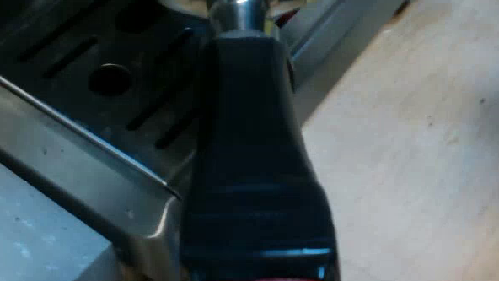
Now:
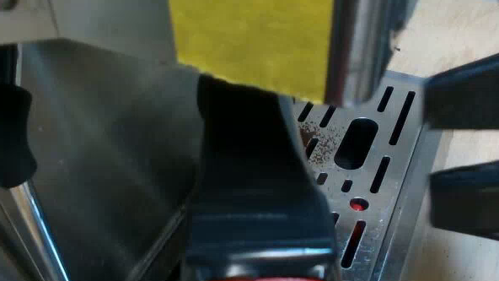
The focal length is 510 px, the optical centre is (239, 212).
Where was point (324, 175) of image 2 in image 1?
out of view
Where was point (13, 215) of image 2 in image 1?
out of view
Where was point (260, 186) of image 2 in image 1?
moved
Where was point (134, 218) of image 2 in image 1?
out of view
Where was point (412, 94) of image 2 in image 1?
out of view
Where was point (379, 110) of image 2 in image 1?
out of view
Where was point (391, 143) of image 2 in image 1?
out of view
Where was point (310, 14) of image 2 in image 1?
out of view
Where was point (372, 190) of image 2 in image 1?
out of view
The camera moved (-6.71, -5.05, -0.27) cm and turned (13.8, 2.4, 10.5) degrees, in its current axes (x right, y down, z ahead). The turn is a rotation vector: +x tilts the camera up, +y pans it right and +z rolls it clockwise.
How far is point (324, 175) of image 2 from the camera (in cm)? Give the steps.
Match in image 1: out of view, so can't triangulate
Estimated depth ≈ 32.4 cm
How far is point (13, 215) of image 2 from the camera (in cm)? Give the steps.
Match in image 1: out of view, so can't triangulate
Estimated depth ≈ 16.7 cm
